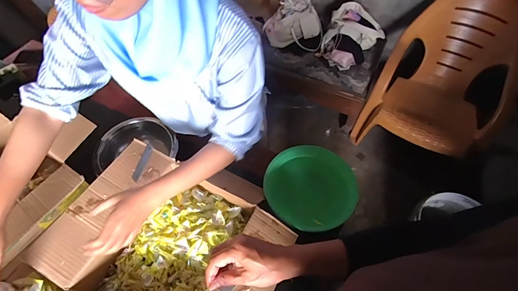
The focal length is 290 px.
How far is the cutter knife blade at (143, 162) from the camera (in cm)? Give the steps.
Opposite edges: (151, 144), (134, 181)
Physical size ≈ 10.1 cm
Size in the image = √((151 − 134)² + (181 − 144)²) = 41 px
Depth = focal length × physical size / size in the image = 290 × 10.1 / 41 = 71.4 cm
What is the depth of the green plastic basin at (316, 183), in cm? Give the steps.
Opposite edges: (263, 188), (358, 188)
Physical size ≈ 25.1 cm
Size in the image = 358 − 263 = 95 px
Depth = focal length × physical size / size in the image = 290 × 25.1 / 95 = 76.6 cm
